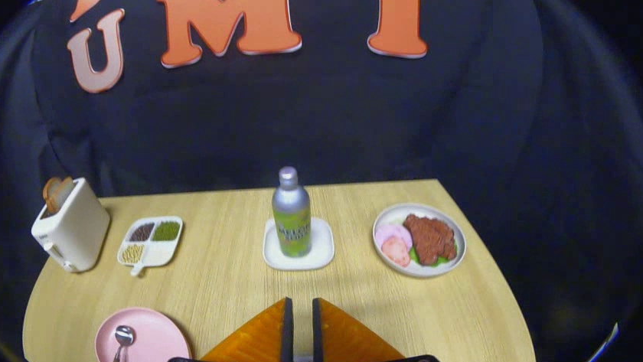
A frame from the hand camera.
camera to the point at <250, 350> longer than camera to the white square coaster @ <299, 262>? Answer yes or no.
Answer:
no
ok so the silver bottle @ <291, 213> and the divided snack dish @ <151, 238>, which one is further away from the camera in this shot
Answer:
the divided snack dish
Along the viewing direction, how far away is the point at <112, 242>?
Answer:
around 440 mm
Let me know the depth of the point at <172, 115>.
Answer:
around 573 mm
